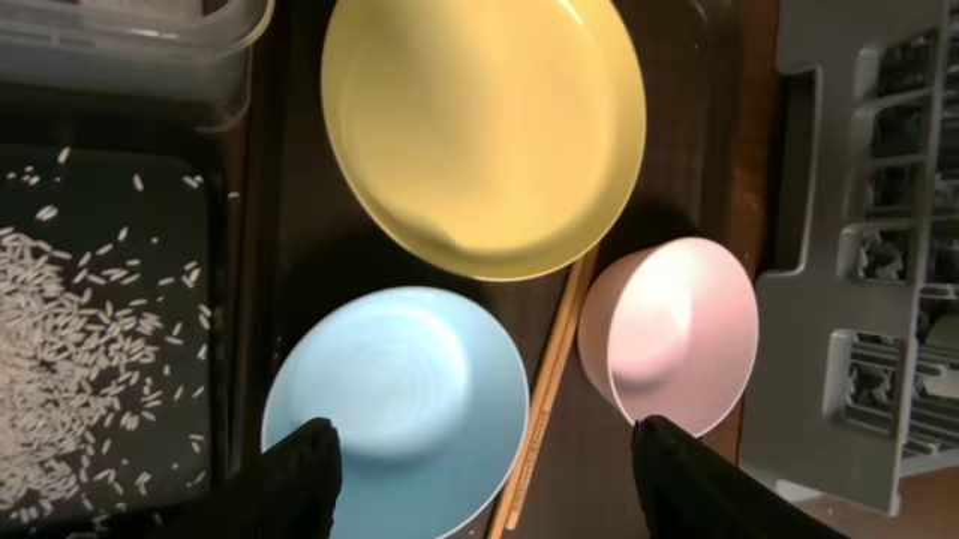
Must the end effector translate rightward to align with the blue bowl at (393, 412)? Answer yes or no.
no
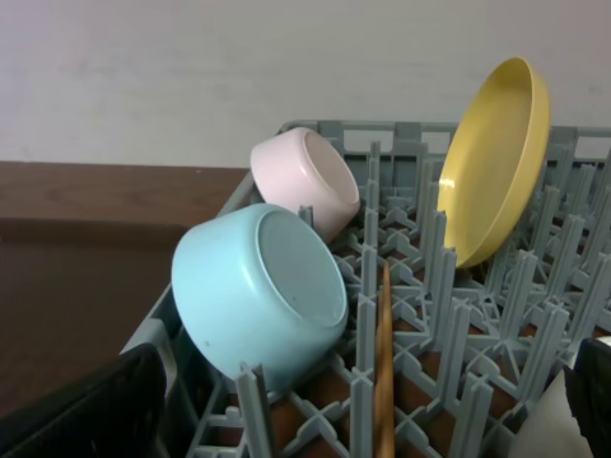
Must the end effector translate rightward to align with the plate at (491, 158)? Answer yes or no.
yes
